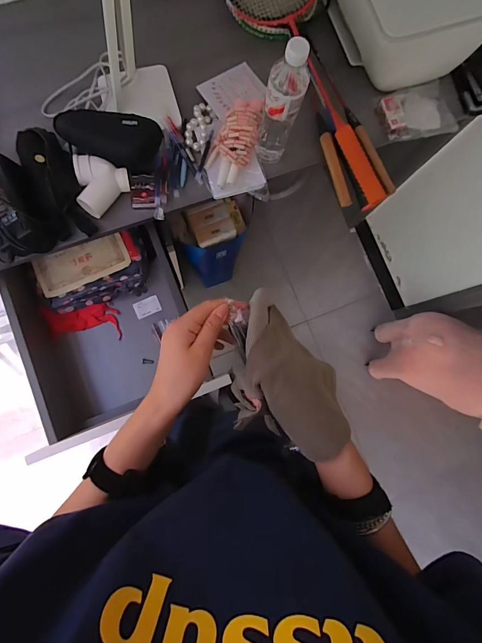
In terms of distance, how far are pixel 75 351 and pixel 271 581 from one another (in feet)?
2.425

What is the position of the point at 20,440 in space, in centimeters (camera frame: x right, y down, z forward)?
(-83.0, 44.7, 127.0)

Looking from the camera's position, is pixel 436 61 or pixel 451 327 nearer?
pixel 436 61

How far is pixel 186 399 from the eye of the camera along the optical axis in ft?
1.078

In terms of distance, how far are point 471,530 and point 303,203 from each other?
1.582 meters

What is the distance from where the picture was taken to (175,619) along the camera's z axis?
0.214m

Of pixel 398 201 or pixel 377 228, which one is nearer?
pixel 398 201

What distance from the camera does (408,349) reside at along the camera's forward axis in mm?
1184

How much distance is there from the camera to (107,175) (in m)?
0.617

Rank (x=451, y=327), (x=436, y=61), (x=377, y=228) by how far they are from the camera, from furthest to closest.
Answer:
(x=377, y=228)
(x=451, y=327)
(x=436, y=61)

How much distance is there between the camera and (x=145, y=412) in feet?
1.079

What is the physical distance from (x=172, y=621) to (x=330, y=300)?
1372mm

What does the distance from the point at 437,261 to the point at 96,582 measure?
1.327 meters

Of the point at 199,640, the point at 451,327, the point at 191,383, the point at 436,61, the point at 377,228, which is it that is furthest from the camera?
the point at 377,228

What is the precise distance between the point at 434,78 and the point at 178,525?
3.130 feet

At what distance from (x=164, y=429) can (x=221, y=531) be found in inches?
3.94

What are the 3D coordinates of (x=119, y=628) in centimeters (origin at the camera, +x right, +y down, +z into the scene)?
(-7.1, 17.7, 19.8)

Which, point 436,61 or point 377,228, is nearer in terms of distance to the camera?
point 436,61

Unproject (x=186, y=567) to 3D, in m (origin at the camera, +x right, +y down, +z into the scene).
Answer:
(-0.039, 0.175, 0.246)

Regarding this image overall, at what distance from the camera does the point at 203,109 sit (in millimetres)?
687

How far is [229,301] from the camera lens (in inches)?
14.13

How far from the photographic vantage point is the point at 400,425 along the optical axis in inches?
57.89

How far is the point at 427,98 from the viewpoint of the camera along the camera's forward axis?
0.747m
